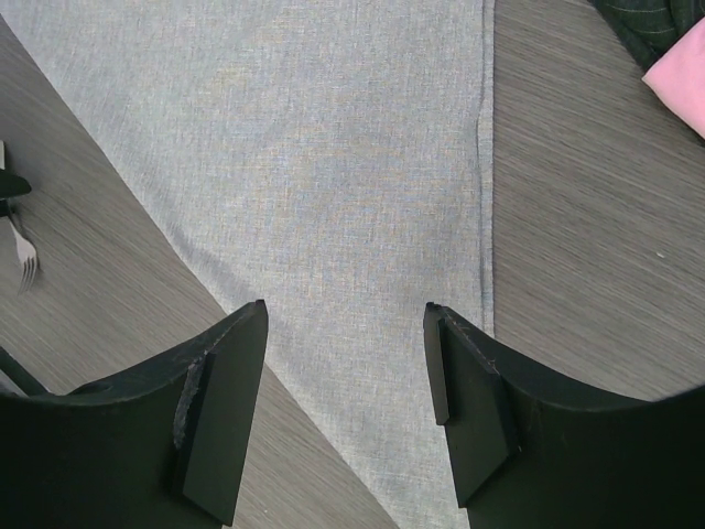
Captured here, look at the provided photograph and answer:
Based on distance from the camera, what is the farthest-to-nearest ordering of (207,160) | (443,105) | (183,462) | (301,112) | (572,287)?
(207,160) → (301,112) → (443,105) → (572,287) → (183,462)

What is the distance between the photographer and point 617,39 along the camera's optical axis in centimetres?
27.7

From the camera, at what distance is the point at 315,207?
33.3 cm

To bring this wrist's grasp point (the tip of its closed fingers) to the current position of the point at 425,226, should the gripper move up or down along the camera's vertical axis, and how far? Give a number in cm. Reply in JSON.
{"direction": "up", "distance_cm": 4.5}

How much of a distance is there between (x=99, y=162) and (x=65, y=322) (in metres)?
0.155

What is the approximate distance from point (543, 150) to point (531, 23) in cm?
8.8

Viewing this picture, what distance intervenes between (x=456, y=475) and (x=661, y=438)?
3.23 inches

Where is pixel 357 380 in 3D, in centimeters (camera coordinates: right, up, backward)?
(0.2, -8.7, -32.1)

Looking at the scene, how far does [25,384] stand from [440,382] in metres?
0.461

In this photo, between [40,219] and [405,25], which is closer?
[405,25]

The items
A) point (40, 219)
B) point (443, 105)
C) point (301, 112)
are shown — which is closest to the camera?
point (443, 105)

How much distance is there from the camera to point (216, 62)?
363mm

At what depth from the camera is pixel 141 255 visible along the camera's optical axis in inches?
15.07

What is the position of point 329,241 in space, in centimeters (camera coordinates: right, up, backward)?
(-1.8, 1.7, -32.9)

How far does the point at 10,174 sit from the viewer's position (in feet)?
1.284

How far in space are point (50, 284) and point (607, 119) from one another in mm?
493

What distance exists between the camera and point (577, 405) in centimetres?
6.3

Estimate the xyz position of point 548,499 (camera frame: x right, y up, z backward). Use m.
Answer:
(0.029, -0.036, -0.065)

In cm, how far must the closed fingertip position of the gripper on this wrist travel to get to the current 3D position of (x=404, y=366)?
17.5

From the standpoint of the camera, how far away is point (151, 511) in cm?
7.4

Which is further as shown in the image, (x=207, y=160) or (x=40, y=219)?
(x=40, y=219)

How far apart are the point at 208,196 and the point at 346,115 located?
0.441 ft

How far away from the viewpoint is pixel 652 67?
0.821 ft

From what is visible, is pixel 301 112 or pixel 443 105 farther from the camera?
pixel 301 112

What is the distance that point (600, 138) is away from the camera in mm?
278

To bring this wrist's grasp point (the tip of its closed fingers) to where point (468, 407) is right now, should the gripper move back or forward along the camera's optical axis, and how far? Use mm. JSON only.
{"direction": "back", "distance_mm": 47}

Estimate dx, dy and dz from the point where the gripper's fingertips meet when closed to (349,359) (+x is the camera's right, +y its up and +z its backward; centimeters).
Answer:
(-0.1, -5.4, -17.4)
